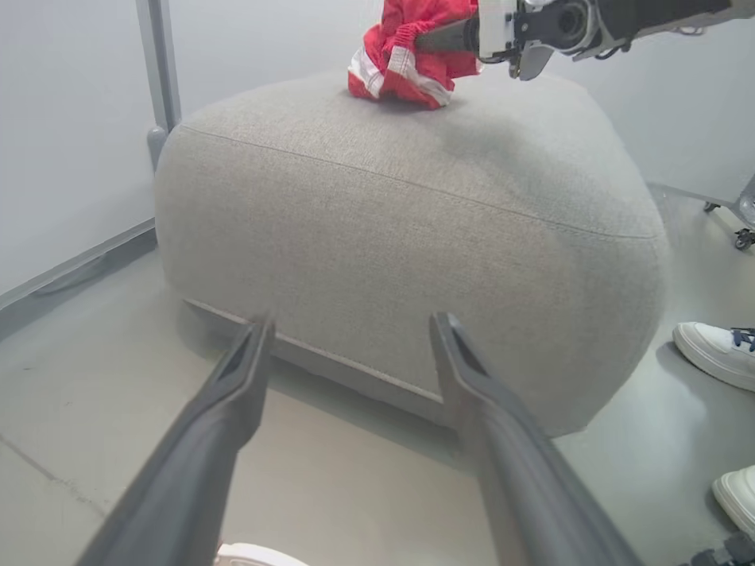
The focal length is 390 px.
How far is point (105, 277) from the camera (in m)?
0.677
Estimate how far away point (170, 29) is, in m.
0.637
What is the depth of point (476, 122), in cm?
40.1
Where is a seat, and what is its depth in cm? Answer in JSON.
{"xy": [407, 232], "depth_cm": 33.2}
